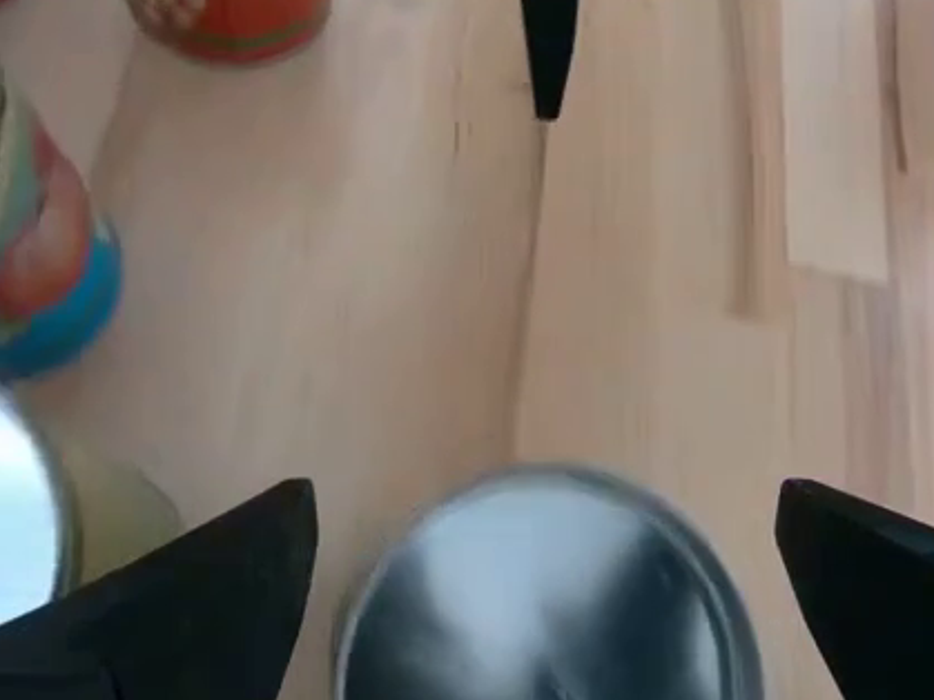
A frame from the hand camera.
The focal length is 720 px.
[INFO] forward distance from the fingertips along the gripper's axis to the can at (230, 18): 6 inches
[INFO] side shift to align with the can at (230, 18): left 4 inches
